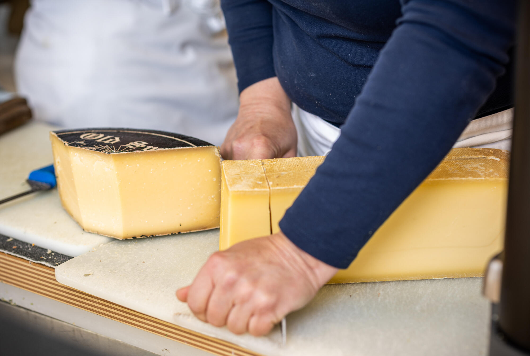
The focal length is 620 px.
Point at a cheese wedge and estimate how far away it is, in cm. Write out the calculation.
Pixel: (420, 220)
Edges: (223, 218), (503, 218)
Span in pixels = 503 - 223 = 280 px
Actual span ≈ 27.0 cm
Distance from the camera = focal length * actual span / span in pixels = 620 * 27.0 / 280 = 59.8 cm
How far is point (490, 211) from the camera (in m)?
0.592
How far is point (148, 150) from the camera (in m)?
0.644
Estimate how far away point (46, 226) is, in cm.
71.6
